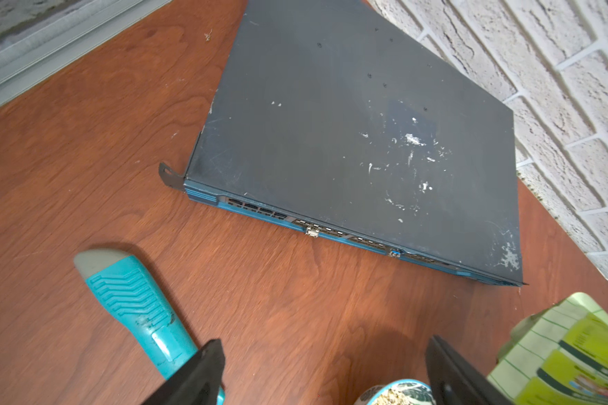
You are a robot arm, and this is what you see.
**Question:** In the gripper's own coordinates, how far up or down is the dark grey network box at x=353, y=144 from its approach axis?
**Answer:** 1.4 inches up

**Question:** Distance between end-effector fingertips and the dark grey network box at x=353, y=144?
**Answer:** 8.0 inches

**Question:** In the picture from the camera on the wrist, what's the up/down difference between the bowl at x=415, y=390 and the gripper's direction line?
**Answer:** 6.4 inches down

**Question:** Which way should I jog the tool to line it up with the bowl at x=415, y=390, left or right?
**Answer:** Right

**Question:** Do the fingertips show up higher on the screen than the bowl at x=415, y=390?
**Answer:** Yes

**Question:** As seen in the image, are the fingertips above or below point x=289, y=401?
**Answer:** Above

